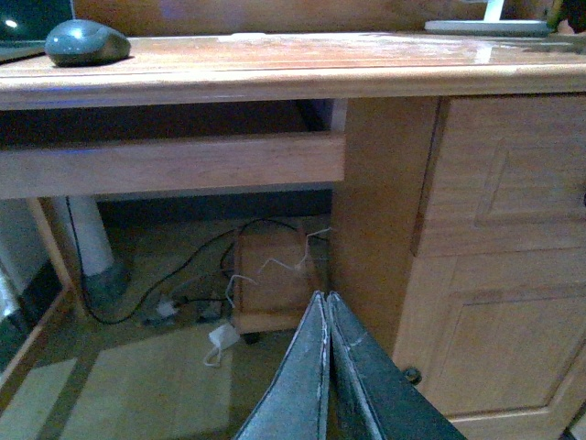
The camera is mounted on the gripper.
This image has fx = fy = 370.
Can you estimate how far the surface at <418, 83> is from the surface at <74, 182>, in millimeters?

334

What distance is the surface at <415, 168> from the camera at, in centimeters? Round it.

43

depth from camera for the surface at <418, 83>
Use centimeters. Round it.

33

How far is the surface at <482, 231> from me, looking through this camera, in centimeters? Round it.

44

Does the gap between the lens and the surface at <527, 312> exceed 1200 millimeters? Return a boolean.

false

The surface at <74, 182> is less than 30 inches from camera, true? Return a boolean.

true

